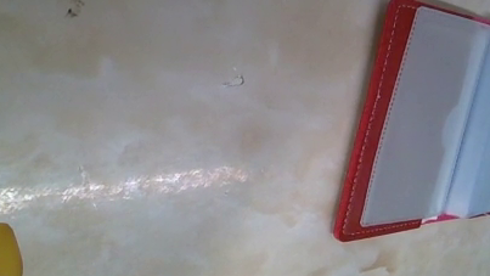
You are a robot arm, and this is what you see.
> remaining fingertip advance to the wallet @ (462,122) (mm)? Answer in a sentence.
Depth-wise, along the approach, the wallet @ (462,122) lies in front of the fingers by 125 mm.
> How far across, left or right, is the wallet @ (462,122) from the jaws (mm)? Answer in a sentence.
The sideways correction needed to align the end effector with the wallet @ (462,122) is 98 mm right.
